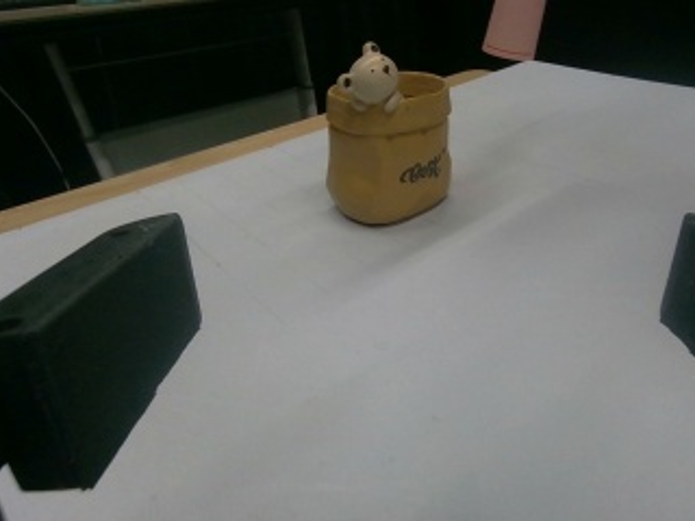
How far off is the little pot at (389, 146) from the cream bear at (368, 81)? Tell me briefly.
Best guess: 40 millimetres.
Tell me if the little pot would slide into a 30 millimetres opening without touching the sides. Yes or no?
No
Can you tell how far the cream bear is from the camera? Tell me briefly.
Around 249 millimetres.
